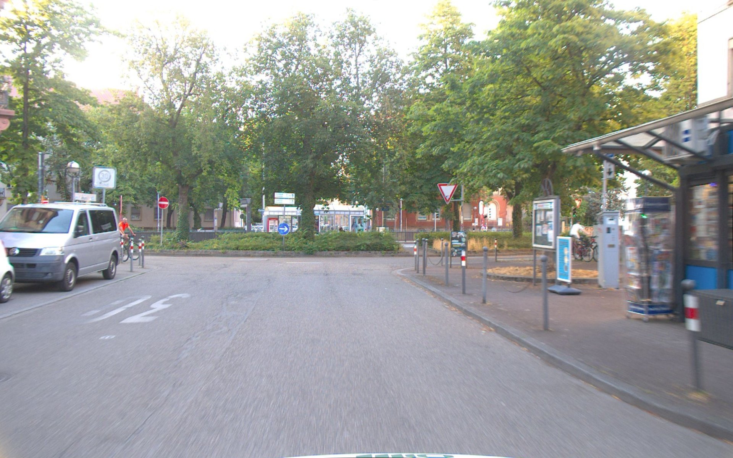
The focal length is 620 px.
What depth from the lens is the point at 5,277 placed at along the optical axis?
1198 cm

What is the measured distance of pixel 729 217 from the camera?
8.12 meters

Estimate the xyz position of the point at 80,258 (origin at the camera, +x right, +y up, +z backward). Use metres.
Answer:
(-6.97, -0.75, -14.71)

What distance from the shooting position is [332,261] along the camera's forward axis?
2480 centimetres

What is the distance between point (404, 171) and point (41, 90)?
17321mm

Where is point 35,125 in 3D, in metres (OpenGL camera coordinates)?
(-12.92, 3.65, -23.62)

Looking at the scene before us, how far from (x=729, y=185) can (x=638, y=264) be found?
1772 millimetres

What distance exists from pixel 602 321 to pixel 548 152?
5.99m

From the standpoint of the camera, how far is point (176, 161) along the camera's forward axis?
1276 inches

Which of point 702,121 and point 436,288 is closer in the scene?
point 702,121

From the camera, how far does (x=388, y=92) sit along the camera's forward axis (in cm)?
3210

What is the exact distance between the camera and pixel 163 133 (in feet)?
111

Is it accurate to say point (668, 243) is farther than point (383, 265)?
No

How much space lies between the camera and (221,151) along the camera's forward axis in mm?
30255

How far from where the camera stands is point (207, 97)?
2979 cm

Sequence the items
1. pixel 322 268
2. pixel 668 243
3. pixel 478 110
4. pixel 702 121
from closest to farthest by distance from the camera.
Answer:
pixel 702 121, pixel 668 243, pixel 478 110, pixel 322 268

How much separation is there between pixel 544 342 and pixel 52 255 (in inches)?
431

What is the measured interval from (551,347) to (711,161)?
341 cm

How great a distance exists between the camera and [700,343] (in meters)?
7.52

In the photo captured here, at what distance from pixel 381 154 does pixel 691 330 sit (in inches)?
1041

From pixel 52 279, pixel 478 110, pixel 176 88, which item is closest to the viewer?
pixel 52 279

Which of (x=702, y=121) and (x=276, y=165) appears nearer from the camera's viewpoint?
(x=702, y=121)

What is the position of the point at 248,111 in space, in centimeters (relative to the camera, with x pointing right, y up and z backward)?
(-686, 600, -3404)
